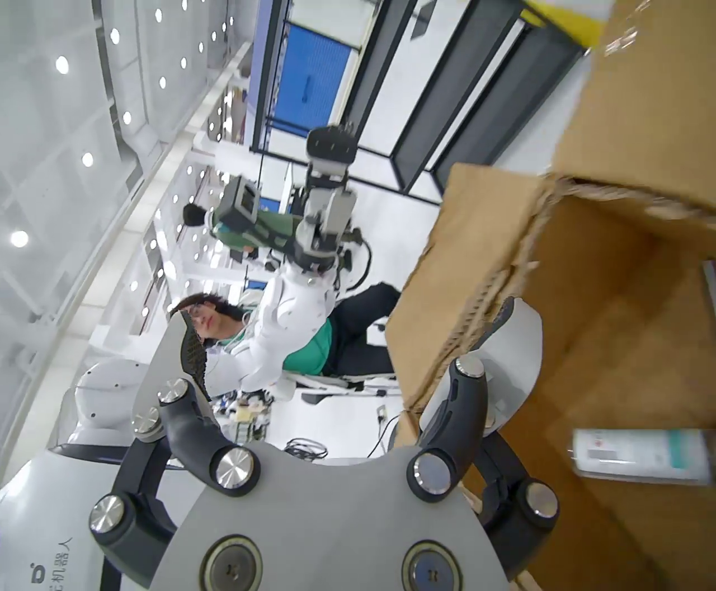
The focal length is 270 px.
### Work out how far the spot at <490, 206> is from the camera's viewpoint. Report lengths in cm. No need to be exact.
21 cm, roughly.

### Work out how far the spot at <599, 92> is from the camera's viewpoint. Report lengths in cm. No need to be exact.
12 cm, roughly.

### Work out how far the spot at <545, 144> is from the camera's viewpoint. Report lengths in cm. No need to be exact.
102 cm, roughly.

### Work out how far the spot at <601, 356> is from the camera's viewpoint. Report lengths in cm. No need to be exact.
23 cm, roughly.

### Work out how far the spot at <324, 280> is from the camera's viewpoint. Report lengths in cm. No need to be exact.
37 cm, roughly.

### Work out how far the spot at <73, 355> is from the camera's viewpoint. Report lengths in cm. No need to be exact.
345 cm, roughly.

